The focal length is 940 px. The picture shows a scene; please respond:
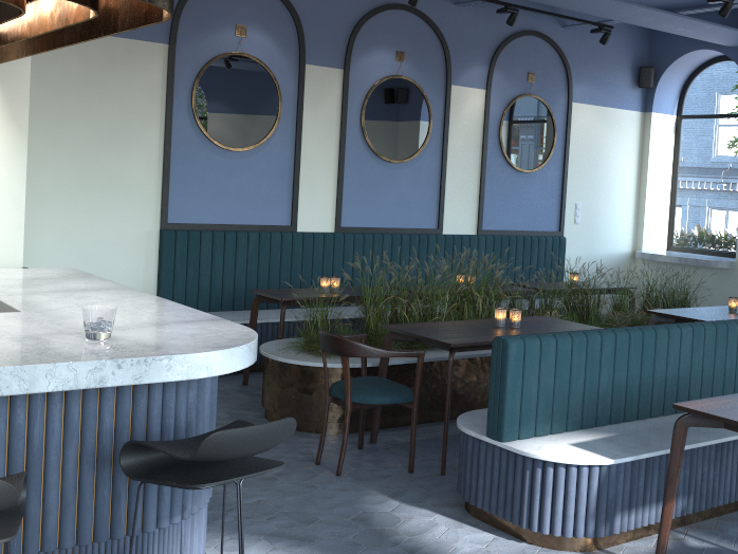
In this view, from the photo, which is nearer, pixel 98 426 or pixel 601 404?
pixel 98 426

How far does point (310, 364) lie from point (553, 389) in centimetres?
193

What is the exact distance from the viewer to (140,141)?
7.70 meters

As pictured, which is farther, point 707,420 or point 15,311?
point 707,420

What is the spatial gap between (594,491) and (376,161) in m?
5.27

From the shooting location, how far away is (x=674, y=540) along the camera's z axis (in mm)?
4566

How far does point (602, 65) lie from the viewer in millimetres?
10679

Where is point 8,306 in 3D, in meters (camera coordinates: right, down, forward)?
(-1.38, 0.11, 3.69)

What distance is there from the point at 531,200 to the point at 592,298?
2.53 meters

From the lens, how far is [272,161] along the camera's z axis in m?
8.40

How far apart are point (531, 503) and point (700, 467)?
0.98 meters

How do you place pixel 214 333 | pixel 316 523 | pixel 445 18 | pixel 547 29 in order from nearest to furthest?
pixel 214 333 < pixel 316 523 < pixel 445 18 < pixel 547 29

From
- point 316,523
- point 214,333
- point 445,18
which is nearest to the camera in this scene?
point 214,333

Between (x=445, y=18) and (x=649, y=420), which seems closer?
(x=649, y=420)

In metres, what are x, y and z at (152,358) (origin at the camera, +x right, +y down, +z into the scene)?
(-0.64, 0.24, 2.84)

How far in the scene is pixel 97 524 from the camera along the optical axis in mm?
3054

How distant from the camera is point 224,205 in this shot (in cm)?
819

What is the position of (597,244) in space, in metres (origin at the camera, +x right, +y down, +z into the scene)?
(2.71, -0.38, 10.98)

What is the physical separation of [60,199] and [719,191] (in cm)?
746

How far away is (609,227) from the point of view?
1106 centimetres

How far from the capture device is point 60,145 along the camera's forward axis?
735cm

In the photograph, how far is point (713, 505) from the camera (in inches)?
190

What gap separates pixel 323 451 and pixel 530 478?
5.67 ft
